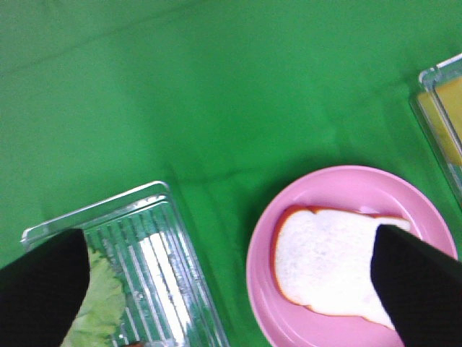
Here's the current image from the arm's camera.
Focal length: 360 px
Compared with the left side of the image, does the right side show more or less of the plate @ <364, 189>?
more
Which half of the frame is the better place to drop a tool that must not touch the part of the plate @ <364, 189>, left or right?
left
